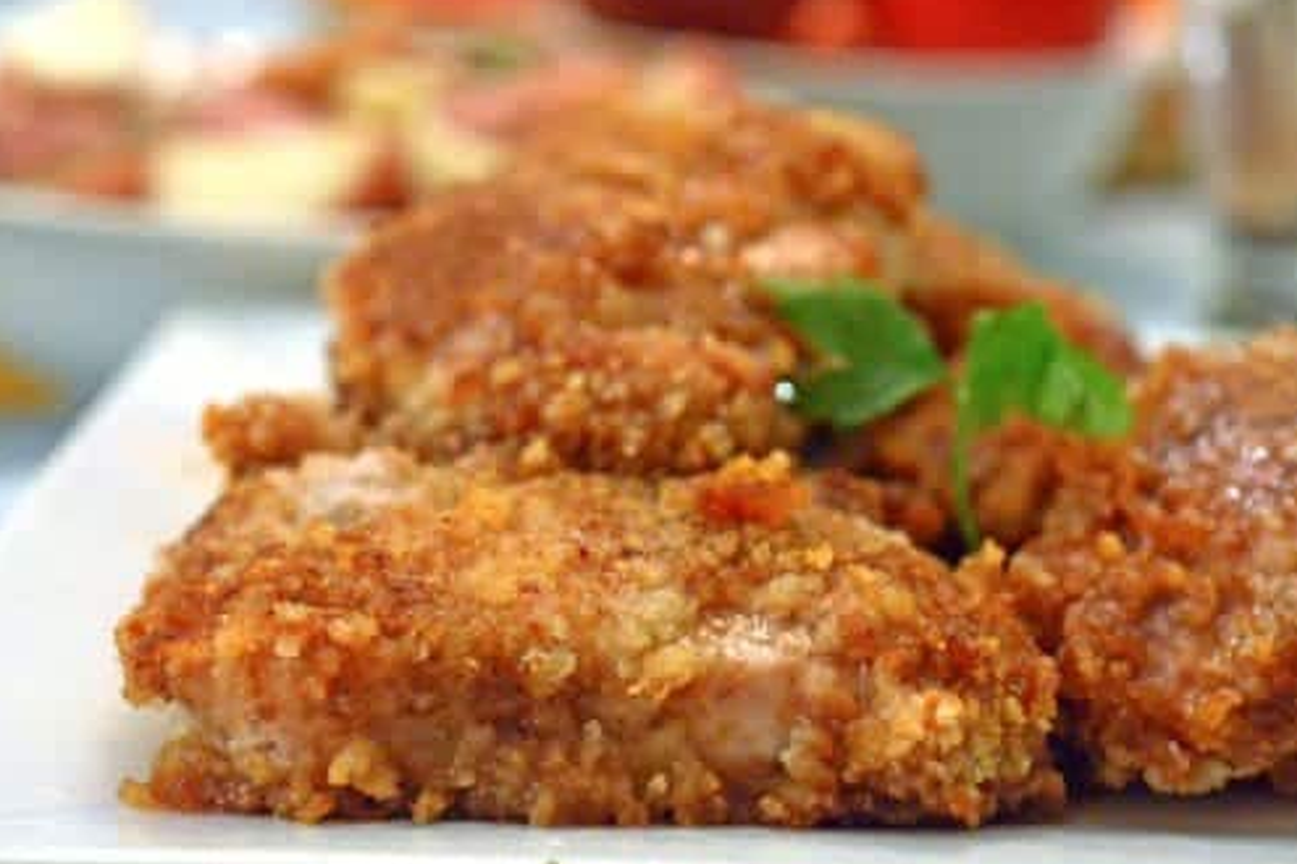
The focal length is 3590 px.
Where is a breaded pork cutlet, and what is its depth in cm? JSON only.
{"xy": [576, 655], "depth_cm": 43.0}
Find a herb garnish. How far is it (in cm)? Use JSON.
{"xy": [914, 366], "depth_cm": 48.6}
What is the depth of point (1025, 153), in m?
0.80
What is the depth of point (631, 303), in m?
0.49
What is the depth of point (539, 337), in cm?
48.6
